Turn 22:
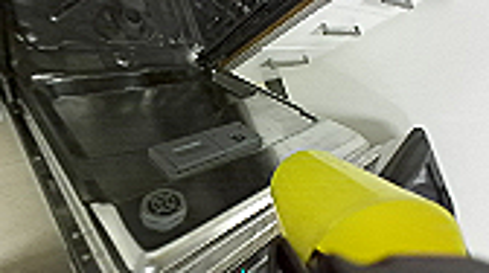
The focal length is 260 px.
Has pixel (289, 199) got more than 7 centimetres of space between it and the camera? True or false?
True
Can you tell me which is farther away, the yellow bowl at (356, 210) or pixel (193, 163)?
Pixel (193, 163)
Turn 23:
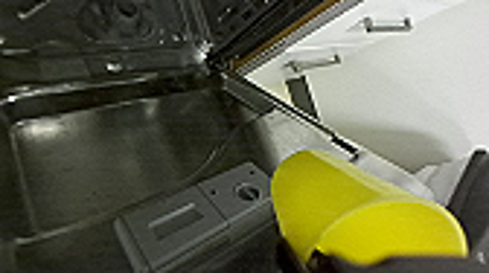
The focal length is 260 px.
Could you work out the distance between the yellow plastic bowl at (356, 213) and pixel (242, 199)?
Around 23.3 centimetres
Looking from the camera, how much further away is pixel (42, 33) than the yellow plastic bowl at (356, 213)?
Around 48.1 centimetres
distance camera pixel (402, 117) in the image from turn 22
Around 102.0 centimetres
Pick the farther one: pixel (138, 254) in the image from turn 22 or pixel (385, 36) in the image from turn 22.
Pixel (385, 36) in the image from turn 22
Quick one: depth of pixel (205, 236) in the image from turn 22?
Around 31.2 centimetres
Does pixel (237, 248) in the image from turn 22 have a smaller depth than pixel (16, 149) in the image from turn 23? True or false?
True
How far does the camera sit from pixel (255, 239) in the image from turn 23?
Around 29.6 centimetres
